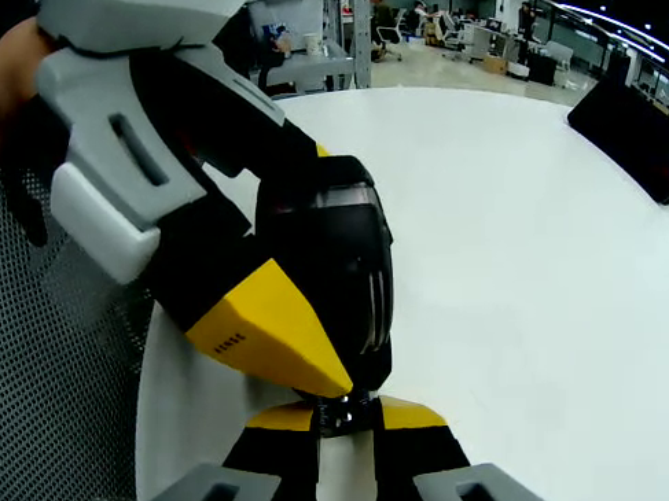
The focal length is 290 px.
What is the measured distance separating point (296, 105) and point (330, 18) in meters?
1.158

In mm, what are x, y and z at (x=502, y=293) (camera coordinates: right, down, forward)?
(101, 25, 154)

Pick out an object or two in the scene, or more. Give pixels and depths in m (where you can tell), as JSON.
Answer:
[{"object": "grey mesh chair", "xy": [11, 380]}, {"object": "case", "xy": [334, 249], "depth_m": 0.089}]

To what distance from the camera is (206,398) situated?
12.5 centimetres

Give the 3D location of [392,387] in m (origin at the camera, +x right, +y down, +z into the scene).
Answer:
(0.027, 0.065, 0.125)

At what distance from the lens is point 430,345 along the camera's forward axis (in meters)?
0.138

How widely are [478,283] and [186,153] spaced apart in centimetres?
16.4

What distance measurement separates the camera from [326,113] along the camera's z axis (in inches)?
13.57

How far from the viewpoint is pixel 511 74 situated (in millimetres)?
2812

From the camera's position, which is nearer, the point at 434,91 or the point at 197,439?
the point at 197,439

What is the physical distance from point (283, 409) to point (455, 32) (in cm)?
482.5

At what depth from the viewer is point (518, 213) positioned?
7.88 inches

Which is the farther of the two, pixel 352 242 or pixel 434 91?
pixel 434 91

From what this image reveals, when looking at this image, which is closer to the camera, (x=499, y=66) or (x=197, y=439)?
(x=197, y=439)

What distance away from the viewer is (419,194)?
0.720 ft

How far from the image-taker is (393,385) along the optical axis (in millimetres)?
126

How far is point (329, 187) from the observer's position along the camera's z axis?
0.096m

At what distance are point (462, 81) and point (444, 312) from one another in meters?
3.179
